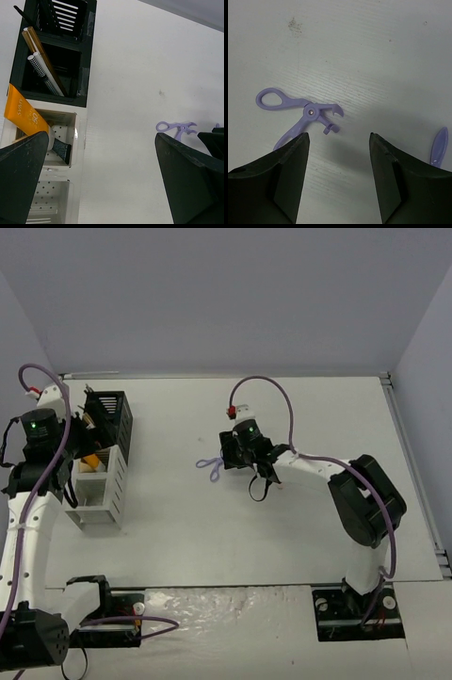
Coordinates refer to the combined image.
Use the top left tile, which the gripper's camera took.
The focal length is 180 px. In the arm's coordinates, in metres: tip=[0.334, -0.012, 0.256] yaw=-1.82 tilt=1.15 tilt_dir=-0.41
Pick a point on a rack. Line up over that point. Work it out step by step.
Rack: pixel (81, 140)
Going straight down, the gripper lands at: (77, 144)
Error right in the picture ≈ 0.006 m
Error up in the picture ≈ 0.007 m
Picture right, in the arm's axes = (cos(yaw), sin(yaw)) = (cos(-1.82), sin(-1.82)) = (-0.247, -0.969)
Picture up, in the arm's axes = (-sin(yaw), cos(yaw)) = (0.969, -0.247)
Move = error right × picture right + error up × picture up = 0.006 × (-0.247, -0.969) + 0.007 × (0.969, -0.247) = (0.005, -0.008) m
Target = tip + move = (0.334, -0.012) + (0.005, -0.008) = (0.339, -0.020) m
Length of the move = √(0.005² + (-0.008)²) = 0.009 m
Lined up already (within 0.02 m)? 0.009 < 0.02, so yes
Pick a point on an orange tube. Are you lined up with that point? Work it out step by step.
Orange tube: pixel (23, 114)
Going straight down, the gripper lands at: (77, 144)
Error right in the picture ≈ -0.069 m
Error up in the picture ≈ 0.031 m
Picture right, in the arm's axes = (cos(yaw), sin(yaw)) = (cos(-1.82), sin(-1.82)) = (-0.247, -0.969)
Picture up, in the arm's axes = (-sin(yaw), cos(yaw)) = (0.969, -0.247)
Move = error right × picture right + error up × picture up = -0.069 × (-0.247, -0.969) + 0.031 × (0.969, -0.247) = (0.047, 0.059) m
Target = tip + move = (0.334, -0.012) + (0.047, 0.059) = (0.381, 0.047) m
Length of the move = √(0.047² + 0.059²) = 0.075 m
Lined up (within 0.02 m)? 0.075 ≥ 0.02, so no
